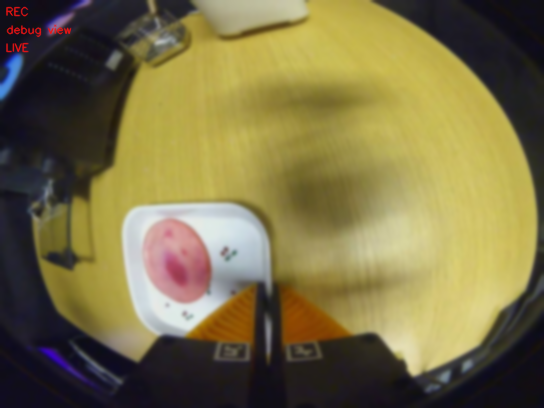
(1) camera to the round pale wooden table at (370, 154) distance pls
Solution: 137 millimetres
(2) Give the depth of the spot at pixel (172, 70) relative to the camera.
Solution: 198 millimetres
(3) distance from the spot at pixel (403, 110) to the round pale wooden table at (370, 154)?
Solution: 57 millimetres
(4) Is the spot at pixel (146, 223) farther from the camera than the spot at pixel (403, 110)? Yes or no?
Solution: yes
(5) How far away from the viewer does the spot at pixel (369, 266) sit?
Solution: 133 millimetres
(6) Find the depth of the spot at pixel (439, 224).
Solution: 120 millimetres
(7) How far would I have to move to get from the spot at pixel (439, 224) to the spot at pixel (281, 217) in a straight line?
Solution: 120 millimetres
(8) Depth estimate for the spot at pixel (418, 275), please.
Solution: 122 millimetres
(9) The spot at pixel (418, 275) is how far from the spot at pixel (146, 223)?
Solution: 243 millimetres
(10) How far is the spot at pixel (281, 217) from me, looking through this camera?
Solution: 152 millimetres
